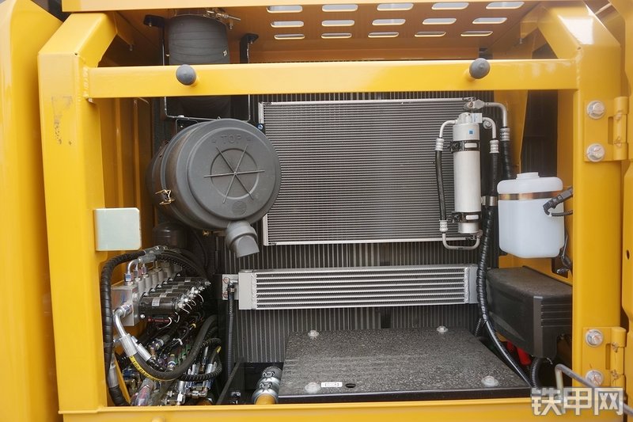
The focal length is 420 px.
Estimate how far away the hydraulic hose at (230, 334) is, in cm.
102.0
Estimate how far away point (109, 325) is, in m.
0.821
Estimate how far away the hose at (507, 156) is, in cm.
105.5
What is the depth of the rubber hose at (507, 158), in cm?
105.5
